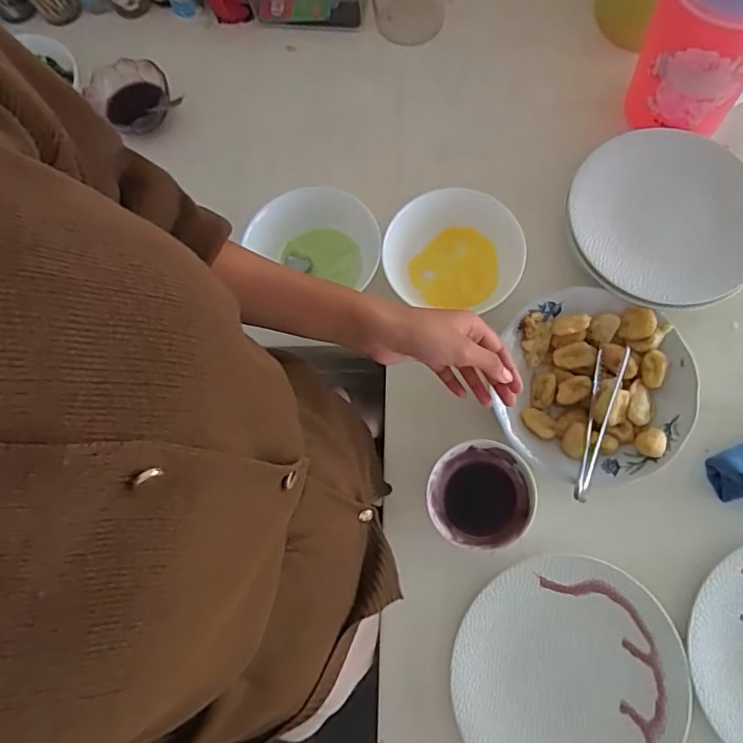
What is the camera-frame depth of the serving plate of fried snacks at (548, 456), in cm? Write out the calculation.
Opposite edges: (491, 402), (699, 402)
Actual span across the line of sight ≈ 20.8 cm
Span in pixels = 699 - 491 = 208 px
Focal length ≈ 560 px
Distance from the camera = focal length * actual span / span in pixels = 560 * 20.8 / 208 = 56.0 cm
